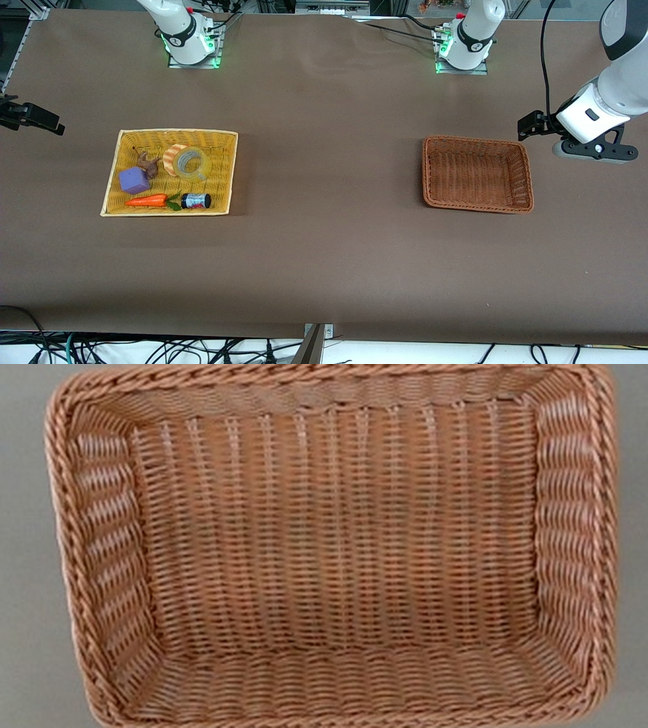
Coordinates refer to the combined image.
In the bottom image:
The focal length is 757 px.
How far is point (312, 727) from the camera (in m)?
0.49
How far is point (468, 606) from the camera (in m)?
0.53
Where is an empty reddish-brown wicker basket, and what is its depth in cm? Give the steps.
Location: (332, 374)
Opposite edges: (62, 558), (618, 529)
Apparent size = √((618 - 62)² + (558 - 529)²) = 557 px
True size ≈ 33.9 cm
Depth = focal length · true size / apparent size = 757 · 33.9 / 557 = 46.1 cm
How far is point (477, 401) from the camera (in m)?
0.50
